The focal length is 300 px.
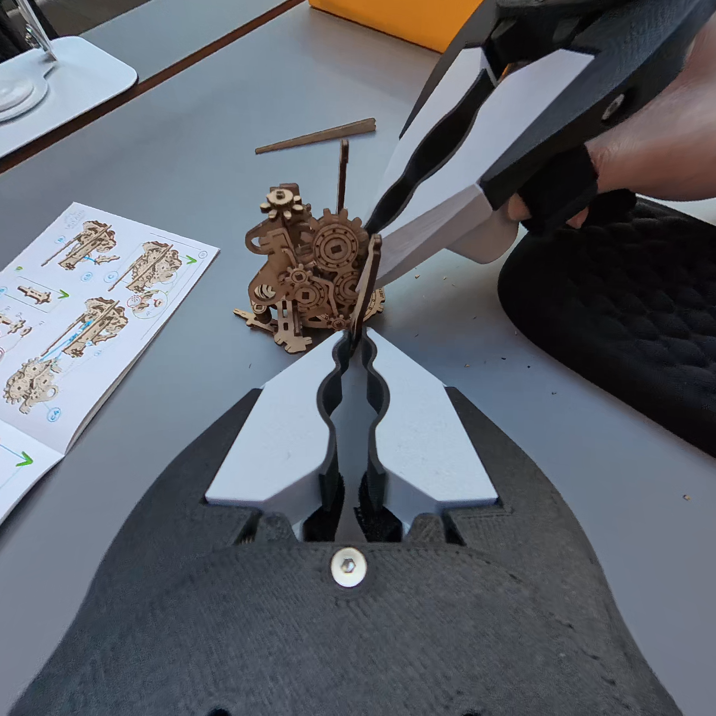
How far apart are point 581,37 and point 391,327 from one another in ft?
0.428

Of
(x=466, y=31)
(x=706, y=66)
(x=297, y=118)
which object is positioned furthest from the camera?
(x=297, y=118)

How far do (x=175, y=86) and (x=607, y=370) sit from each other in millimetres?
446

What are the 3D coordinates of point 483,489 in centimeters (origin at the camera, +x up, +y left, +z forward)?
(-2.9, -2.8, 6.6)

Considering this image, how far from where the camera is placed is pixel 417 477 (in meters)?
0.068

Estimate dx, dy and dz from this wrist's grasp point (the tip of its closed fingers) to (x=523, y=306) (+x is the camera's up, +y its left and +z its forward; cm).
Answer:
(1.5, -9.5, 1.9)

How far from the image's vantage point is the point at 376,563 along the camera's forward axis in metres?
0.051

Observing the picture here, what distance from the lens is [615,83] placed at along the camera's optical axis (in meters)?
0.078

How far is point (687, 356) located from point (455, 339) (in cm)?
10.9

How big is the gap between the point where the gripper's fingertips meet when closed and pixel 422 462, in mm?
91

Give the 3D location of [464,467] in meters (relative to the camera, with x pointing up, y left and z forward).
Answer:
(-0.026, -0.025, 0.071)

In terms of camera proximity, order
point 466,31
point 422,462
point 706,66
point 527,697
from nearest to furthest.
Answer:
1. point 527,697
2. point 422,462
3. point 706,66
4. point 466,31

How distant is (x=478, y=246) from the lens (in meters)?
0.136

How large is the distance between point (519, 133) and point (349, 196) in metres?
0.158

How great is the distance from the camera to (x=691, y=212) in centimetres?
20.5

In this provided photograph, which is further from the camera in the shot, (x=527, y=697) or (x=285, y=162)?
(x=285, y=162)

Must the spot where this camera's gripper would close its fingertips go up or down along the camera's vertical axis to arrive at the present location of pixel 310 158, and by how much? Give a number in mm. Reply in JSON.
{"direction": "up", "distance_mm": 151}

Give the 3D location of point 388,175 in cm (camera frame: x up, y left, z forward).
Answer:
(8.4, -1.4, 13.8)

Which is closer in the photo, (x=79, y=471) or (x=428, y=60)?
(x=79, y=471)

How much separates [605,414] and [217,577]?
0.613 ft

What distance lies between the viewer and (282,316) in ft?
0.511

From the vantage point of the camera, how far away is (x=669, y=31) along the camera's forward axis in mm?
73

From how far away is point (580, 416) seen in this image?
0.158 metres

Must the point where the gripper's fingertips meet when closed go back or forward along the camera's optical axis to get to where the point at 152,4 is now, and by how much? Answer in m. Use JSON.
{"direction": "forward", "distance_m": 0.230}

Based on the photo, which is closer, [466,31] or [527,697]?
[527,697]

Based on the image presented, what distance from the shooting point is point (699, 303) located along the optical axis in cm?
15.9

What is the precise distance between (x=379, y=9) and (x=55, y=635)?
53.1 centimetres
